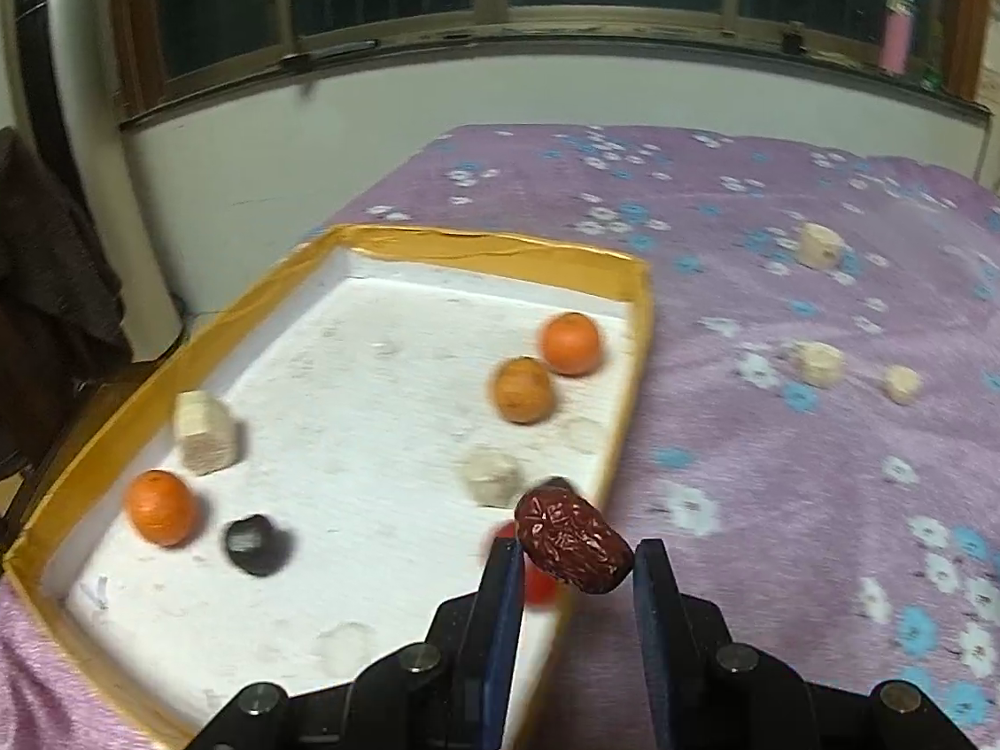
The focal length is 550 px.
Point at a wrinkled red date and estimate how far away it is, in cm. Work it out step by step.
Position in the image: (571, 538)
Opposite edges: (542, 568), (598, 513)
Size in pixels = √((598 − 542)² + (568 − 513)²) = 78 px
Real size ≈ 1.7 cm
Distance from the camera = focal length × real size ÷ size in pixels = 550 × 1.7 ÷ 78 = 12.0 cm
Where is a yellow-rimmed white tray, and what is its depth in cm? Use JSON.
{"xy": [638, 355], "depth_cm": 23.9}
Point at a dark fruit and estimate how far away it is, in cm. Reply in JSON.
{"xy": [257, 545], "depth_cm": 18.1}
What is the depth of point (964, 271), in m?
0.38
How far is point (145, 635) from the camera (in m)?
0.16
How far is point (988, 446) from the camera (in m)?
0.25
